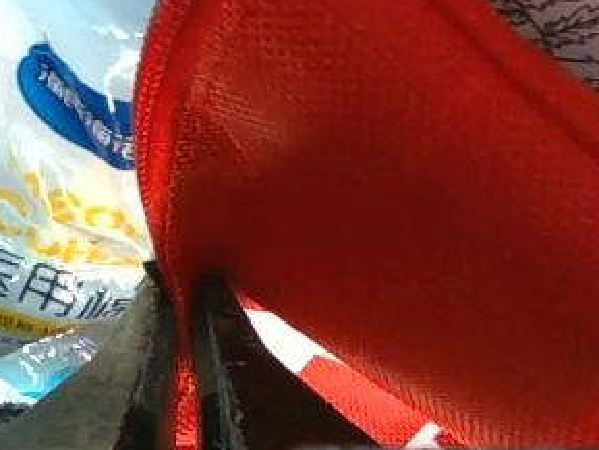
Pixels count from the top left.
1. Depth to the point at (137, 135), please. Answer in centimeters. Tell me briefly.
The range from the camera to the point at (137, 135) is 11.3 centimeters.
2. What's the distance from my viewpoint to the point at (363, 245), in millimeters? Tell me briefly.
Relative to the camera, the point at (363, 245) sits at a depth of 117 millimeters.
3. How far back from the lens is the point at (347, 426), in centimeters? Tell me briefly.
The point at (347, 426) sits 8.3 centimeters from the camera.
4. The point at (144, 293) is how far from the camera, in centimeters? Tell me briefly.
The camera sees the point at (144, 293) at a depth of 13.0 centimeters.
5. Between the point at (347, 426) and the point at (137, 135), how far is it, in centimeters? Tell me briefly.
As the crow flies, the point at (137, 135) to the point at (347, 426) is 4.9 centimeters.
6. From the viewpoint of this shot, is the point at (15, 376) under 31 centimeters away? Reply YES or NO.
YES
